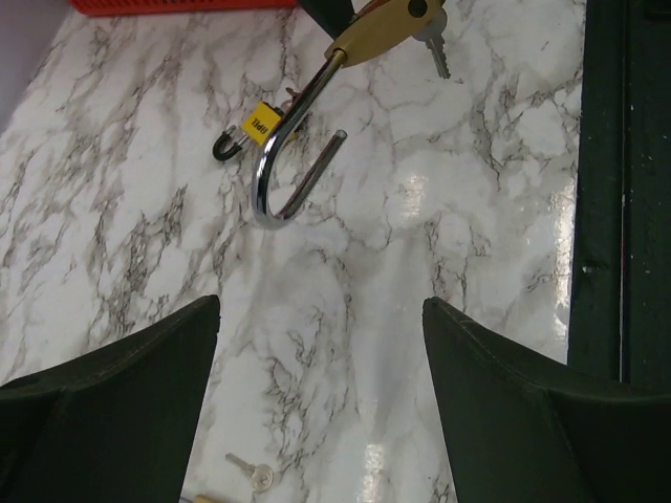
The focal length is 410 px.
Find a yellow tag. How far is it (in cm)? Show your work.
Pixel: (264, 117)
Edge pixels: (250, 136), (272, 109)
Span in the image = sqrt((272 - 250)**2 + (136 - 109)**2) = 35 px
Physical span ~ 3.4 cm
Depth = focal length * physical span / span in the image = 410 * 3.4 / 35 = 39.8 cm
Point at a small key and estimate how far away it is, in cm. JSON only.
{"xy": [259, 474], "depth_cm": 31.9}
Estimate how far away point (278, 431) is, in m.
0.328
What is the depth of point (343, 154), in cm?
40.5
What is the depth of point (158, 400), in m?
0.102
